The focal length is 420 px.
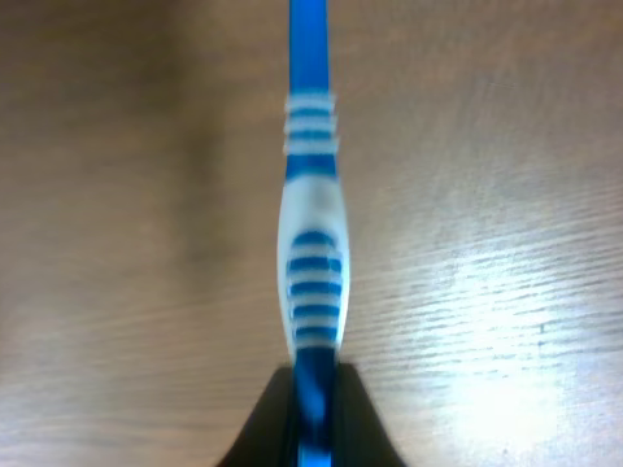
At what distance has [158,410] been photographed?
19.3 cm

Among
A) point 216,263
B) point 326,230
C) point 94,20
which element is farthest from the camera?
point 216,263

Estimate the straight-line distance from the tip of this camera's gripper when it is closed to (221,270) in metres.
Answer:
0.082

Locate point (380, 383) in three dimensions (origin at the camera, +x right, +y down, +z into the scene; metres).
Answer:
(0.031, 0.067, 0.188)

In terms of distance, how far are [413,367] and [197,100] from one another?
14.0 centimetres

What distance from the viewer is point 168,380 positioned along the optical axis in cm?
18.7

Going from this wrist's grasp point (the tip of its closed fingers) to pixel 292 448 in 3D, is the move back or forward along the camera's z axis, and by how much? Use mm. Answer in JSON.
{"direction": "back", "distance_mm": 21}

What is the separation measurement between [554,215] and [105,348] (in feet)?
0.624

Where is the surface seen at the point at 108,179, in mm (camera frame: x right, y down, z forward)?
(-75, -20, 153)

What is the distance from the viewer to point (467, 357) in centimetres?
18.3

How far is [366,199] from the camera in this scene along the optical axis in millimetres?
156

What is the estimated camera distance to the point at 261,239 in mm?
162

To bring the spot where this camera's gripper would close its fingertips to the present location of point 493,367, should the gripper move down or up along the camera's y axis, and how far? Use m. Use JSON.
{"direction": "down", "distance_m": 0.024}

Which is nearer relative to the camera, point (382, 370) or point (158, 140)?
point (158, 140)

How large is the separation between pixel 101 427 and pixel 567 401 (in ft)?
0.711

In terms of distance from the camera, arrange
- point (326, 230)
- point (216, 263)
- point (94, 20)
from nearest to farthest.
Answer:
point (326, 230)
point (94, 20)
point (216, 263)

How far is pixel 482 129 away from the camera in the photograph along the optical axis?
0.147m

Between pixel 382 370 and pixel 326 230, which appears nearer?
pixel 326 230

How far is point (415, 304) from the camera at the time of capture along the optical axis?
17.3 centimetres

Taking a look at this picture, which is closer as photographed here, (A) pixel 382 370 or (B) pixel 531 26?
(B) pixel 531 26

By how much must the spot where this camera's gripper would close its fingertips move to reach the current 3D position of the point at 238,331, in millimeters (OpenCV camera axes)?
(-29, 7, 82)

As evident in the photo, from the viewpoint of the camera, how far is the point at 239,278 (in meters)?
0.168

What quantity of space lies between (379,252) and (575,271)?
0.079 metres

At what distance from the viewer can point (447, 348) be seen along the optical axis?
18.1 centimetres

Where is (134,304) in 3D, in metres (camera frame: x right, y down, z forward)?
(-0.073, 0.029, 0.172)

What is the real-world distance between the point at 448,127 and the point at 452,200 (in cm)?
2.7

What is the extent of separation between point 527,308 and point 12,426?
0.240m
